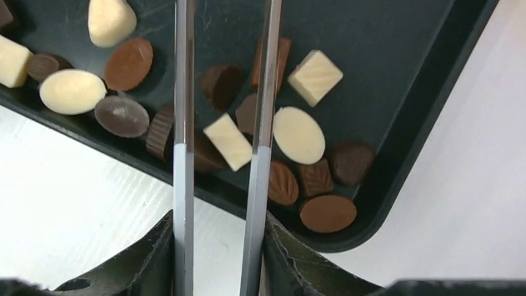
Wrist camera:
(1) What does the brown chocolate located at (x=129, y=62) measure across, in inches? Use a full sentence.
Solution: To fit around the brown chocolate located at (x=129, y=62), the fingers should spread 1.0 in.
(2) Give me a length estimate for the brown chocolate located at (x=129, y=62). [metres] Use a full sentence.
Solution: End to end, the brown chocolate located at (x=129, y=62) spans about 0.037 m.
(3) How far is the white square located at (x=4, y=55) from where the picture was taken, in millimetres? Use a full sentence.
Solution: Measured from the camera, the white square located at (x=4, y=55) is 225 mm away.
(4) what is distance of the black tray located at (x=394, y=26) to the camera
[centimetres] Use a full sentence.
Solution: Relative to the camera, the black tray located at (x=394, y=26) sits at a depth of 23.9 cm.
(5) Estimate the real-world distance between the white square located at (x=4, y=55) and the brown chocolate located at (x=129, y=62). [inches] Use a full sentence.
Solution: The brown chocolate located at (x=129, y=62) lies at a distance from the white square located at (x=4, y=55) of about 3.1 in.
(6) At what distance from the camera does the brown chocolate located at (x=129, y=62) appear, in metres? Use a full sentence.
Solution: From the viewpoint of this photo, the brown chocolate located at (x=129, y=62) is 0.225 m away.
